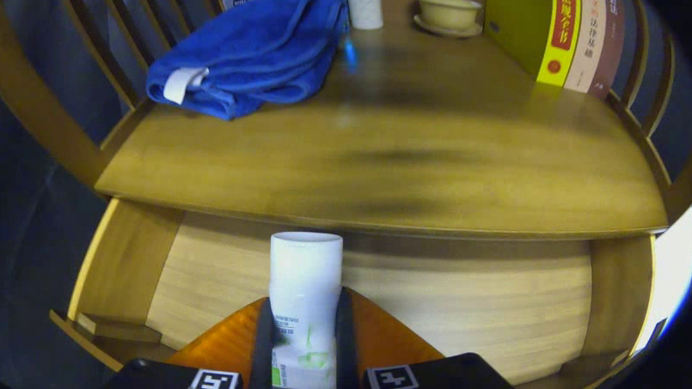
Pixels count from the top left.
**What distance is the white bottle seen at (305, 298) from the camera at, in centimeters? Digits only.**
11.5

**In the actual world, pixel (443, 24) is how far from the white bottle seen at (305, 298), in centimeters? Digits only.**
40.0

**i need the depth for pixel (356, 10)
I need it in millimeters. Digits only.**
323

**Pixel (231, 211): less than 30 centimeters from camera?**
Yes.

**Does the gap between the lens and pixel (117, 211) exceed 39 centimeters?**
No.

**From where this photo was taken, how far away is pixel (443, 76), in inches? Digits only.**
10.5

